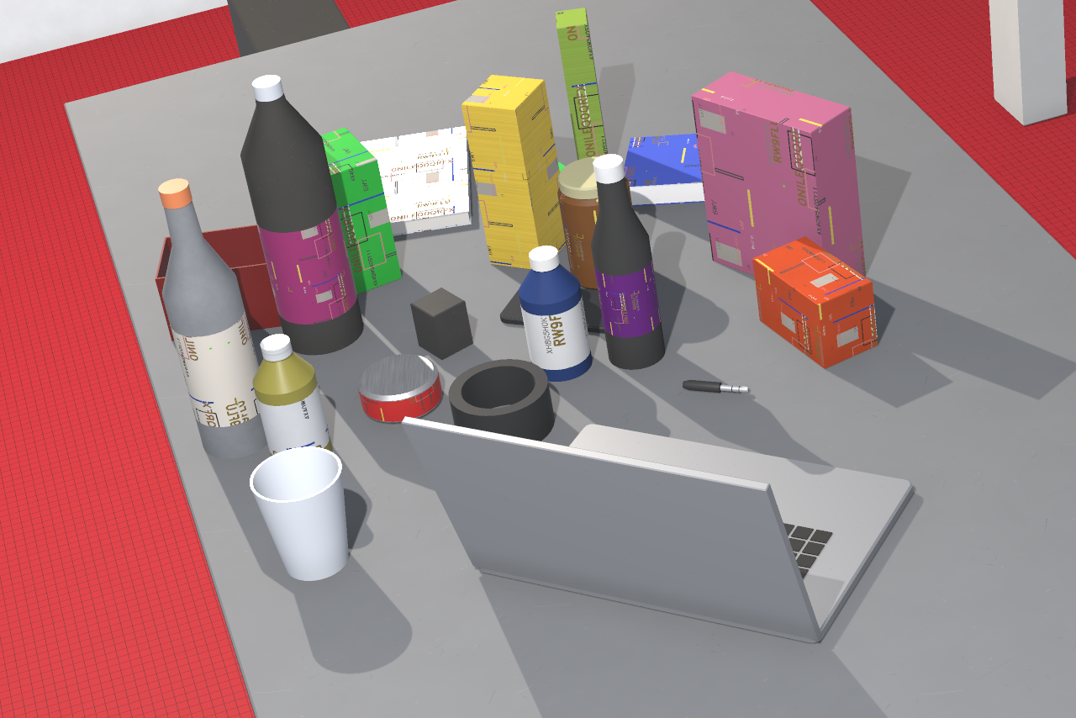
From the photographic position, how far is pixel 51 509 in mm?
4219

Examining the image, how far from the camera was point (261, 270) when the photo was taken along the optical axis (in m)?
2.72

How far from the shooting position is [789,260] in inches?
101.06

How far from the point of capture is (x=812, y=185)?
2.56 m

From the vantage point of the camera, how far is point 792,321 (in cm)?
255.4

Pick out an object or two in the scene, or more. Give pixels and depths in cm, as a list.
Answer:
- can [399,388]: 255.3 cm
- block [441,323]: 263.1 cm

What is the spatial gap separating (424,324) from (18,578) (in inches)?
64.76

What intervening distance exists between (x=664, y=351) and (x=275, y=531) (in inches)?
19.42

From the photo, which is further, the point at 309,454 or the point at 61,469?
the point at 61,469

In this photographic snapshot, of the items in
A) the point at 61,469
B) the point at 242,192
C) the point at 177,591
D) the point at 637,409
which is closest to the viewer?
the point at 637,409

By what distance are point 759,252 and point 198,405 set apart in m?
0.62

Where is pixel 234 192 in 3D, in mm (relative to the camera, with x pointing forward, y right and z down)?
(3043, -371, -203)

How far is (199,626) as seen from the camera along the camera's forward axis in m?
3.88

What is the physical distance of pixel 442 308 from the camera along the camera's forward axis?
2.63 metres

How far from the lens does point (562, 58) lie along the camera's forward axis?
284.1 cm

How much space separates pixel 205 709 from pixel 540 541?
5.251 feet

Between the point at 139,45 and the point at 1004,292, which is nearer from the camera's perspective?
the point at 1004,292

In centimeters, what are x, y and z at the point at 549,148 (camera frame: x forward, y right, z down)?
(274.9, 1.3, -23.3)
